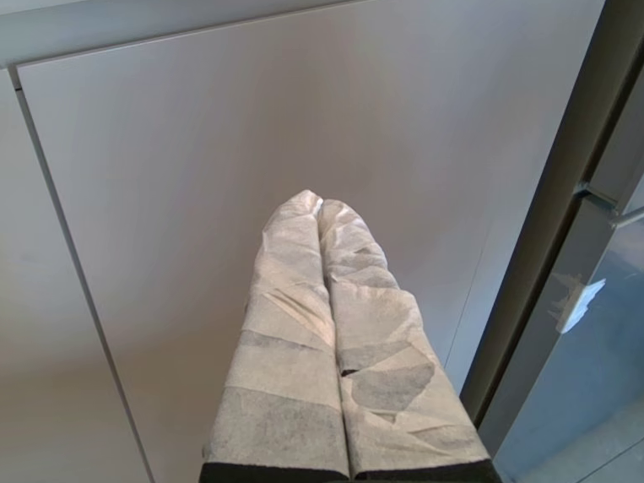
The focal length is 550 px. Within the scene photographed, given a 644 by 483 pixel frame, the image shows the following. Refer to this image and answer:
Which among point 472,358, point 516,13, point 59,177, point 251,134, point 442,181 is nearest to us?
point 59,177

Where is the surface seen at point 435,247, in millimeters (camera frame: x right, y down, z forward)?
(131, 7, 669)

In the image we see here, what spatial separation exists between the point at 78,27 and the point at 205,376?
39.0cm

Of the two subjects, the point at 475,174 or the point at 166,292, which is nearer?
the point at 166,292

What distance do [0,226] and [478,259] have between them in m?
0.563

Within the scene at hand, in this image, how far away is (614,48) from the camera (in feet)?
1.971

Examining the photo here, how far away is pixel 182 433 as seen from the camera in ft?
2.138

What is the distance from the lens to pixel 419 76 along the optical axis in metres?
0.487

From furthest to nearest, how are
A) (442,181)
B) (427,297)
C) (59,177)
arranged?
(427,297)
(442,181)
(59,177)

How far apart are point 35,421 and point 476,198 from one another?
51.8cm

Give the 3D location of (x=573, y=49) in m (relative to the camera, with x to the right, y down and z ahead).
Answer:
(0.244, -0.189, 0.574)

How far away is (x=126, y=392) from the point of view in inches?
21.62

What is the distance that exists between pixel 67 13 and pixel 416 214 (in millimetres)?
397

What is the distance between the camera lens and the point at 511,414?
0.972 meters

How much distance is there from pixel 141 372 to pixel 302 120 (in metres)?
0.296

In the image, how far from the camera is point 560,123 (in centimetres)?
68.2

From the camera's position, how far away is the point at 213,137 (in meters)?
0.416

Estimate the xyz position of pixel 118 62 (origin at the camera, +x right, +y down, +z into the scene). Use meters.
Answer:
(-0.130, -0.114, 0.345)

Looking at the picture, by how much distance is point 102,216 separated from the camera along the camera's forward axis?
1.335 ft

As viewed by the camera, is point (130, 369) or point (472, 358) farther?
point (472, 358)

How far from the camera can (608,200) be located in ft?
2.221

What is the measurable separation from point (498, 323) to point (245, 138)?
0.612 metres

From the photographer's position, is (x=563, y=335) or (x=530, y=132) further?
(x=563, y=335)
